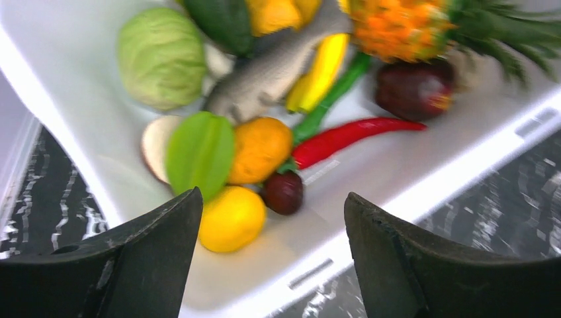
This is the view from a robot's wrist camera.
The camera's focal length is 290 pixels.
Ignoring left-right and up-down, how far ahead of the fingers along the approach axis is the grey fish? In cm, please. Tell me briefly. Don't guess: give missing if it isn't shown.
17.6 centimeters more.
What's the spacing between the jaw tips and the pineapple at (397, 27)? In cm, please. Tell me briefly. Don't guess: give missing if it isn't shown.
About 21.1 centimeters from the pineapple at (397, 27).
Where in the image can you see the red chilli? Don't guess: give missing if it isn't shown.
(345, 136)
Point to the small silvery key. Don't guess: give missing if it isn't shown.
missing
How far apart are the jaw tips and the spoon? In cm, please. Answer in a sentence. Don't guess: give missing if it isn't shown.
missing
